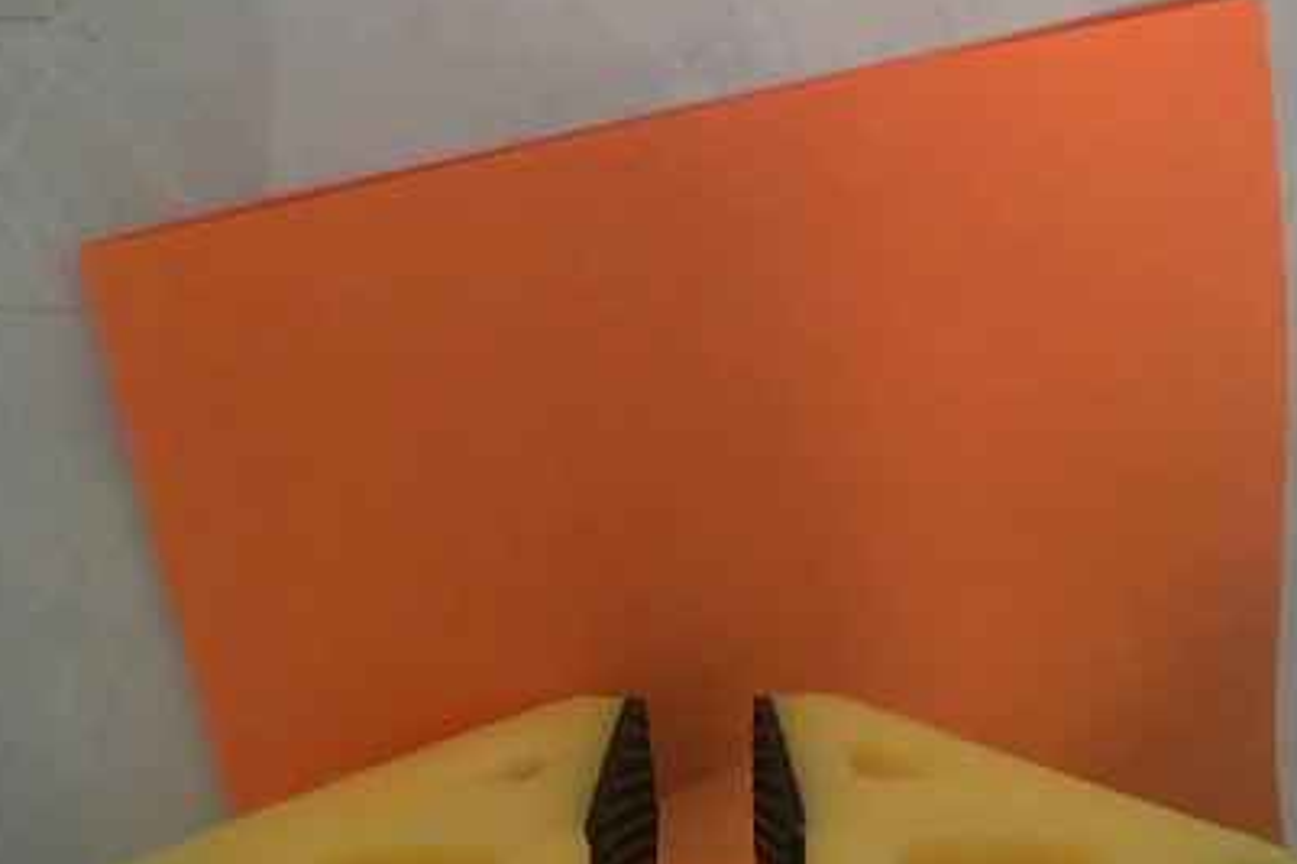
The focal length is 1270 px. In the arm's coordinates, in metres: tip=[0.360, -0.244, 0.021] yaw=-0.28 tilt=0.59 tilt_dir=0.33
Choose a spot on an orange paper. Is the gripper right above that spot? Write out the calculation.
Orange paper: pixel (871, 380)
Spot straight below the gripper: (682, 749)
Offset right in the image ≈ 0.016 m
Offset up in the image ≈ 0.027 m
Image right, in the arm's axes = (cos(yaw), sin(yaw)) = (cos(-0.28), sin(-0.28)) = (0.961, -0.276)
Image up, in the arm's axes = (-sin(yaw), cos(yaw)) = (0.276, 0.961)
Move = offset right × image right + offset up × image up = 0.016 × (0.961, -0.276) + 0.027 × (0.276, 0.961) = (0.023, 0.022) m
Target = tip + move = (0.360, -0.244) + (0.023, 0.022) = (0.383, -0.222) m
Distance to move = √(0.023² + 0.022²) = 0.032 m
Lined up (within 0.02 m)? 0.032 ≥ 0.02, so no
